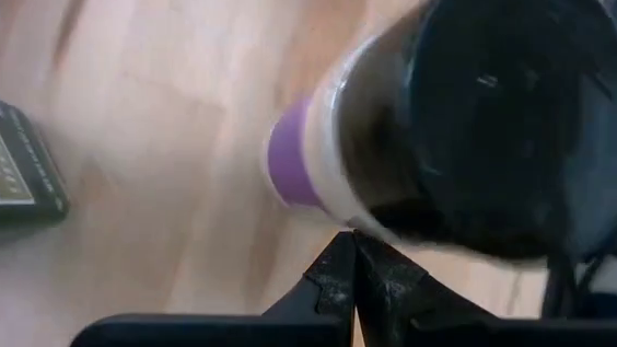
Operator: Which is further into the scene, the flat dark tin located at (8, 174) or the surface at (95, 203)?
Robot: surface at (95, 203)
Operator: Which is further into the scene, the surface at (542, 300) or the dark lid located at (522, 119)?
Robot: surface at (542, 300)
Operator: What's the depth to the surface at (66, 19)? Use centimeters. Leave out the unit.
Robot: 13.0
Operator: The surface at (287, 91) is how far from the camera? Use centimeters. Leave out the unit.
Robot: 15.3
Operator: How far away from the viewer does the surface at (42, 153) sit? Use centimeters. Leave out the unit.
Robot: 12.1
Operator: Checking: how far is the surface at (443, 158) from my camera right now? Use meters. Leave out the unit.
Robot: 0.047
